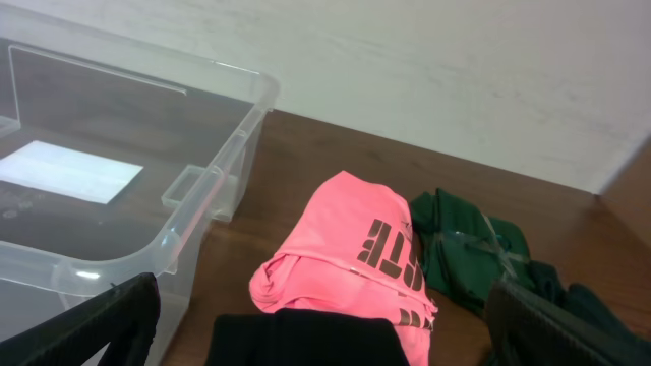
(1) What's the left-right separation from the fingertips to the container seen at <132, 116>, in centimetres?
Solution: Close to 22.0 centimetres left.
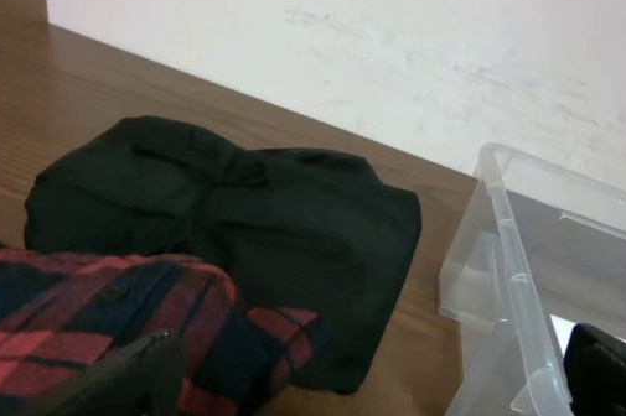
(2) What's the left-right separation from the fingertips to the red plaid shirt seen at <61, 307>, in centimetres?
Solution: Close to 12.9 centimetres left.
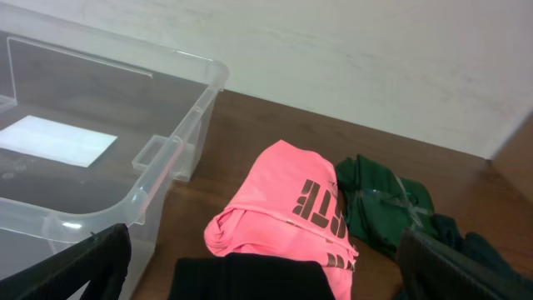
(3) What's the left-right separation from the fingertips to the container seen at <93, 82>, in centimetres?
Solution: Close to 23.6 centimetres left.
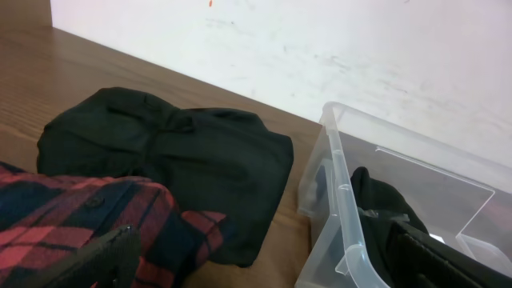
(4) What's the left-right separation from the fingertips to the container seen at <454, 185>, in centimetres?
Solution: Close to 29.8 centimetres right.
